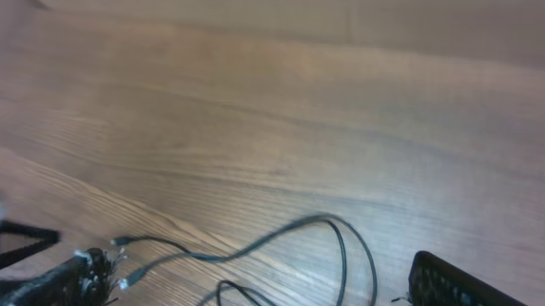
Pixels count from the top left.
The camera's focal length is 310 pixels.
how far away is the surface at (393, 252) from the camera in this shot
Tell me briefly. Measured from the camera, the surface at (393, 252) is 15.1 in away.
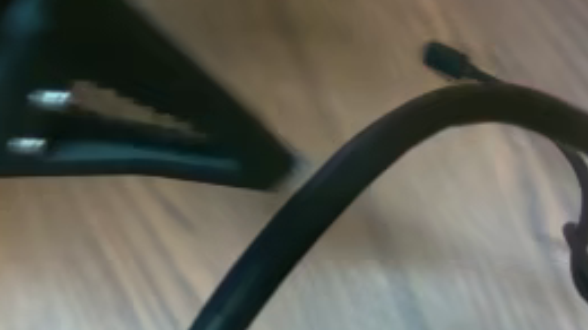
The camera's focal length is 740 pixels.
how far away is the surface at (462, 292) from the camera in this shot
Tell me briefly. Measured from the camera, the surface at (462, 292) is 13.9 in away.
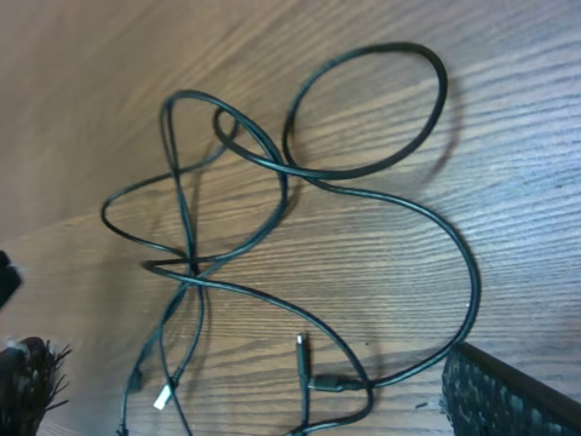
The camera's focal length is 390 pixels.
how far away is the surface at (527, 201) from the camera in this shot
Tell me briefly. Measured from the camera, the surface at (527, 201) is 8.9 in away.
